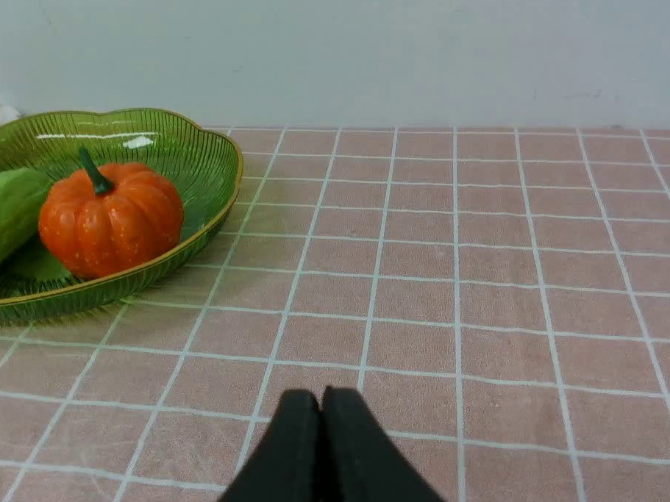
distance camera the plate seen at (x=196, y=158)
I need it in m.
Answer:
Depth: 0.489 m.
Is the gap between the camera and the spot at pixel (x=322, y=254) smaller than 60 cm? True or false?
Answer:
true
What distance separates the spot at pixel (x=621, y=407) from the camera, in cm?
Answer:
The depth is 31.0 cm.
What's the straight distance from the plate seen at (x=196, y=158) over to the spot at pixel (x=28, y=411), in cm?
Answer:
It comes to 23.1 cm.
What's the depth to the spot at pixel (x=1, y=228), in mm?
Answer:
I'd say 399 mm.
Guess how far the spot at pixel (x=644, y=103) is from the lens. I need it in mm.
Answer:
The spot at pixel (x=644, y=103) sits about 550 mm away.
